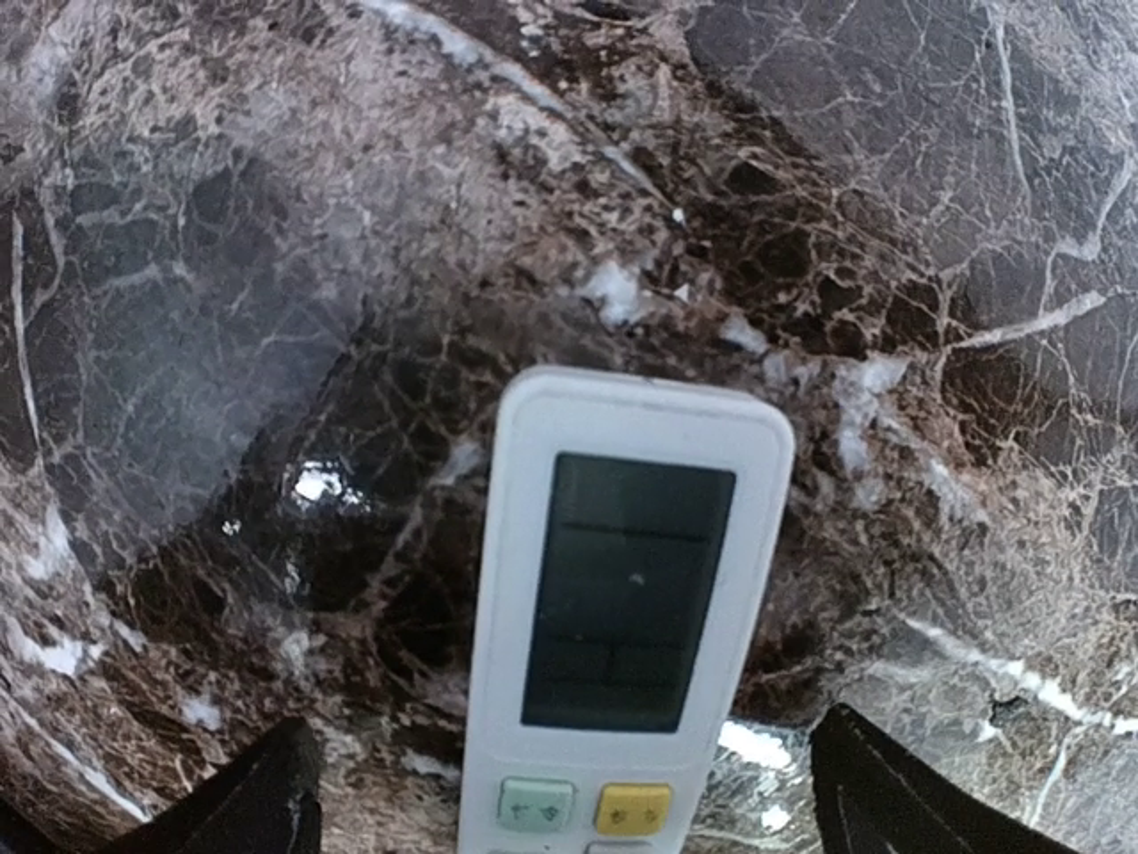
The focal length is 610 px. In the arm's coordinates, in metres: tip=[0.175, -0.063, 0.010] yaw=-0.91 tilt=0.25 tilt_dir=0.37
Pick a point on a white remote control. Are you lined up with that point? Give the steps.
White remote control: at (637, 490)
Going straight down, the gripper lands at: (569, 752)
Offset right in the image ≈ 0.006 m
Offset up in the image ≈ 0.051 m
Image right, in the arm's axes = (cos(yaw), sin(yaw)) = (cos(-0.91), sin(-0.91)) = (0.614, -0.790)
Image up, in the arm's axes = (-sin(yaw), cos(yaw)) = (0.790, 0.614)
Move = offset right × image right + offset up × image up = 0.006 × (0.614, -0.790) + 0.051 × (0.790, 0.614) = (0.044, 0.027) m
Goal = tip + move = (0.175, -0.063) + (0.044, 0.027) = (0.219, -0.036) m
Length of the move = √(0.044² + 0.027²) = 0.052 m
Lined up (within 0.02 m)? 0.052 ≥ 0.02, so no
